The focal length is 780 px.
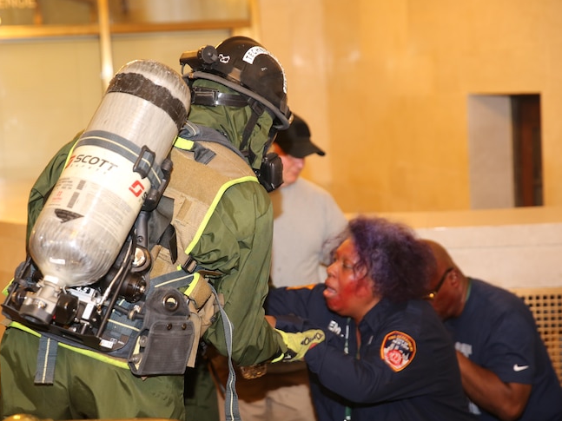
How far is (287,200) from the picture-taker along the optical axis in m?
4.28

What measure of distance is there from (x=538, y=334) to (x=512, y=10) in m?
3.53

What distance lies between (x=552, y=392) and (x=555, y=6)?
335 cm

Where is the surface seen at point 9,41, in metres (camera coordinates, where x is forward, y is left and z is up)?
(8.30, 2.91, 1.82)

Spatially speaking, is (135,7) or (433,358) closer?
(433,358)

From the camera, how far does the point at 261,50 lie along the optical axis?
2.48 meters

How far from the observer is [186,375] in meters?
3.07

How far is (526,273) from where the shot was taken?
13.2 feet

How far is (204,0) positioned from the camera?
8.70 m

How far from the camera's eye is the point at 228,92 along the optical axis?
2448mm

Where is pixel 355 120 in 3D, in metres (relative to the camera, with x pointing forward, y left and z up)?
(8.79, -0.84, 1.01)

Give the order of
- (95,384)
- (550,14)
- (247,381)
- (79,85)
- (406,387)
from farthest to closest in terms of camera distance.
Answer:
(79,85) > (550,14) > (247,381) > (406,387) > (95,384)

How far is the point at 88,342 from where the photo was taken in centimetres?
205

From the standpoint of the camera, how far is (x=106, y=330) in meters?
2.12

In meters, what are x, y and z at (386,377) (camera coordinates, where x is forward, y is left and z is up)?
(2.72, -0.37, -0.58)

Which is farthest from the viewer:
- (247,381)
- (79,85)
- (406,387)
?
(79,85)

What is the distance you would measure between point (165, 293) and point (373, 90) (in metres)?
6.57

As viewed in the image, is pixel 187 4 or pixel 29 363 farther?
pixel 187 4

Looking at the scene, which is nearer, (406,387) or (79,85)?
(406,387)

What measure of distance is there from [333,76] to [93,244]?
7648mm

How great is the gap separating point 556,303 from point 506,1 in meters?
3.05

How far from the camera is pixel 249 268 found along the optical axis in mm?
2286

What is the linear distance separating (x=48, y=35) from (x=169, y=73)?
679 centimetres
